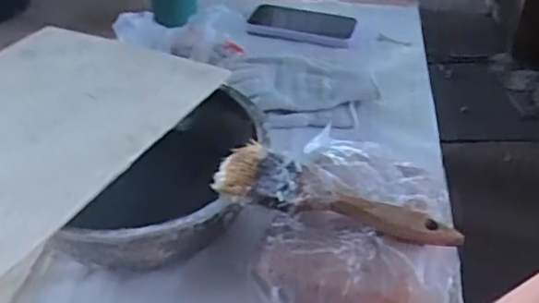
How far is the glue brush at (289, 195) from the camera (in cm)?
40.6
